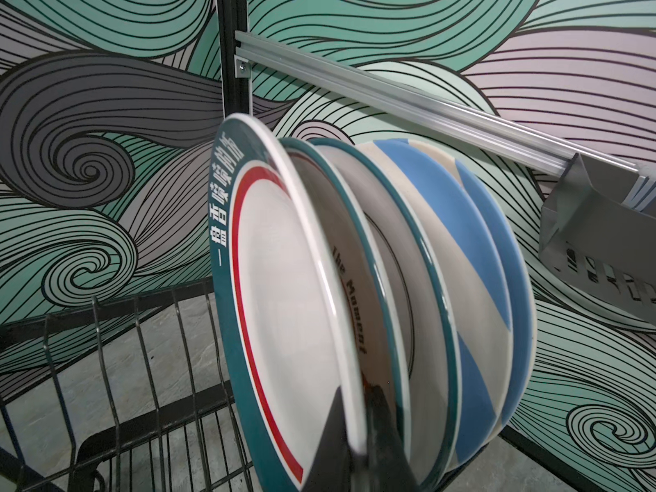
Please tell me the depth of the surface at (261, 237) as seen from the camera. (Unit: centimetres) Estimated at 17.4 cm.
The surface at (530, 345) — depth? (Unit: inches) Its depth is about 4.7 in.
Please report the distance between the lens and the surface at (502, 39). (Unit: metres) That's 0.264 m.
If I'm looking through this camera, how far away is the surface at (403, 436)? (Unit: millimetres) That's 77 mm.
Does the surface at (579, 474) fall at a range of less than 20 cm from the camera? No
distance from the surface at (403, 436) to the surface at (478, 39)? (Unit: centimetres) Close to 35.3 cm.
